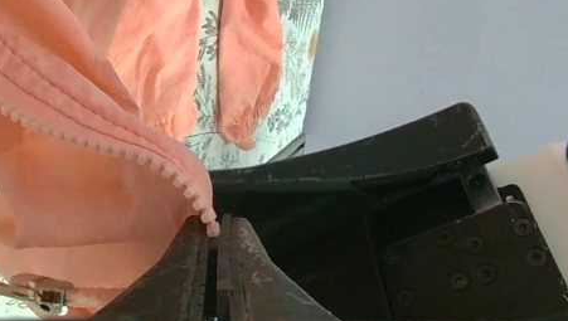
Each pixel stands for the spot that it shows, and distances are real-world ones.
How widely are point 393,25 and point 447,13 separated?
0.066 metres

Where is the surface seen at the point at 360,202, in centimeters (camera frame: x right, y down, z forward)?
(2.4, 1.4, 17.9)

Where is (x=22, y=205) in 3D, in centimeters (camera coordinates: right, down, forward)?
(-8.2, 1.4, 16.2)

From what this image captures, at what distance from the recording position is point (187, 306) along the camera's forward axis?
0.081 m

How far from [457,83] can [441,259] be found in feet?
1.888

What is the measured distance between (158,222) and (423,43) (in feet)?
2.038

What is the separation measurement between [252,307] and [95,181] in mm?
88

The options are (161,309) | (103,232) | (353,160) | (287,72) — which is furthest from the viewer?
(287,72)

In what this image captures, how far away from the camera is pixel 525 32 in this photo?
0.676 m

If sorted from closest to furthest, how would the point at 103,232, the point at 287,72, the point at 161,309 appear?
the point at 161,309, the point at 103,232, the point at 287,72

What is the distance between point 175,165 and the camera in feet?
0.427

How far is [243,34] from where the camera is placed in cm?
39.8

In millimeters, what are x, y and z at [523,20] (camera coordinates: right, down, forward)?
(282, -166, 673)

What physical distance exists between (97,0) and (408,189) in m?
0.134

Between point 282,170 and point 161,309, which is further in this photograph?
point 282,170

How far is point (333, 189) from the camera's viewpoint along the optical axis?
0.170 m

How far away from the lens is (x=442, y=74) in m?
0.714

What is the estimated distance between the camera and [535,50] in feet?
2.226

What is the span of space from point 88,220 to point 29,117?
0.131 feet

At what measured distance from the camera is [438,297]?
0.568 feet

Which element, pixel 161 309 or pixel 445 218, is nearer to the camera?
pixel 161 309

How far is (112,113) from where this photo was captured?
13.5cm
